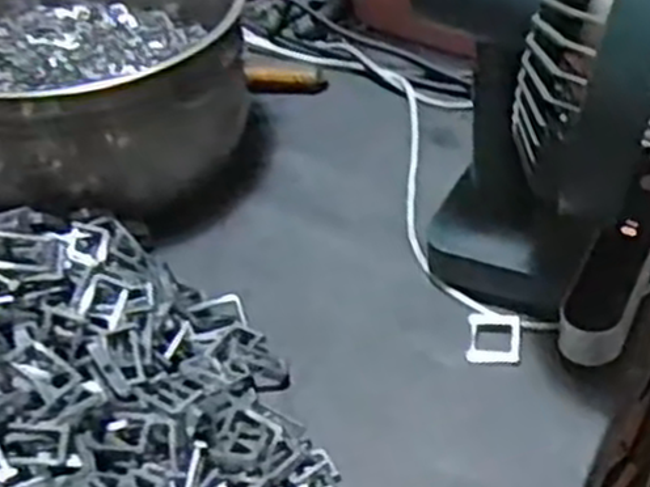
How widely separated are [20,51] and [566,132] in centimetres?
31.5

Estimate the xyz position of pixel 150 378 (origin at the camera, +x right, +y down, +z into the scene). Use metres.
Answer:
(-0.068, 0.056, 0.423)

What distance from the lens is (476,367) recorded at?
1.423ft

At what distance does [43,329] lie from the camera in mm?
434

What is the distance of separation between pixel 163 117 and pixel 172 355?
5.43 inches

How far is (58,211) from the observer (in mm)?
498

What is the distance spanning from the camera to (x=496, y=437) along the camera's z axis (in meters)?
0.402

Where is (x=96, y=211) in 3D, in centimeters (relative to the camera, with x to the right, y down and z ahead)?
(-10.2, -1.3, 50.4)

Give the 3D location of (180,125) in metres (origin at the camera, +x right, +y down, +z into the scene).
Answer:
(-0.066, -0.056, 0.525)

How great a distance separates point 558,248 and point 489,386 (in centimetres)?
7.2

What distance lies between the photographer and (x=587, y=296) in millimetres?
421

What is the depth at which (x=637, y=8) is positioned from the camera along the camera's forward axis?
1.029ft

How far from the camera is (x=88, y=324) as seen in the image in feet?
1.411

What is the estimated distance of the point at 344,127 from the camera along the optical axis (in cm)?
57.2

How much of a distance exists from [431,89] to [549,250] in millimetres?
173

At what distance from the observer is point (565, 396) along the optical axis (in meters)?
0.414

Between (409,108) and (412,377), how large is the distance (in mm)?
194
